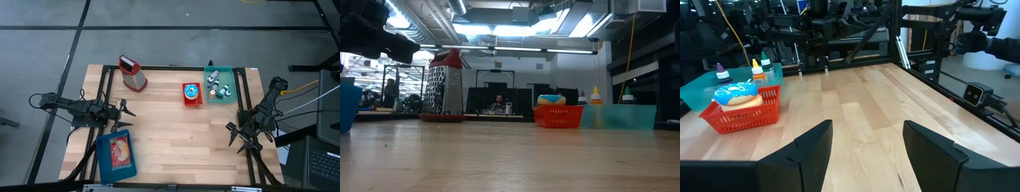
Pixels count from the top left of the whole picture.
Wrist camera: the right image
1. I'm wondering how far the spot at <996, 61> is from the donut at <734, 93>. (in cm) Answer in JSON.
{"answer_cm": 364.8}
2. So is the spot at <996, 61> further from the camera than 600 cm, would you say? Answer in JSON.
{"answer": false}
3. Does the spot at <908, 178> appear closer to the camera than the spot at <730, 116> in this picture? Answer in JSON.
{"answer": true}
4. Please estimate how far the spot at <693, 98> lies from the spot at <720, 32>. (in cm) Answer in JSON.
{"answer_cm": 288.2}
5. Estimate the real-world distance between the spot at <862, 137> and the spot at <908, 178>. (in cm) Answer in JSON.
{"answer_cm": 11.5}
